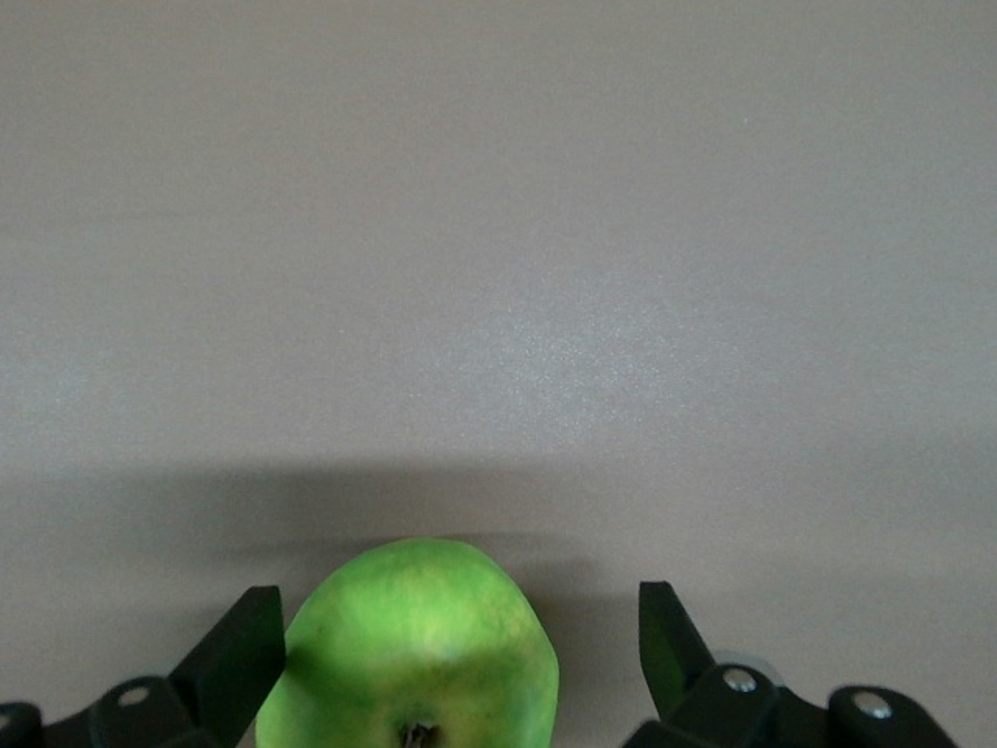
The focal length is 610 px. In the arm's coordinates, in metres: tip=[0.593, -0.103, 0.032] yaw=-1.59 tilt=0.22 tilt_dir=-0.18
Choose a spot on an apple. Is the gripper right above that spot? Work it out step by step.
Apple: pixel (412, 647)
Spot straight below the gripper: (462, 595)
Gap right in the picture ≈ -0.012 m
Gap up in the picture ≈ -0.007 m
Picture right, in the arm's axes = (cos(yaw), sin(yaw)) = (cos(-1.59), sin(-1.59)) = (-0.019, -1.000)
Picture up, in the arm's axes = (-sin(yaw), cos(yaw)) = (1.000, -0.019)
Move = gap right × picture right + gap up × picture up = -0.012 × (-0.019, -1.000) + (-0.007) × (1.000, -0.019) = (-0.007, 0.012) m
Goal = tip + move = (0.593, -0.103) + (-0.007, 0.012) = (0.586, -0.091) m
Length of the move = √((-0.007)² + 0.012²) = 0.014 m
Lined up (within 0.02 m)? 0.014 < 0.02, so yes
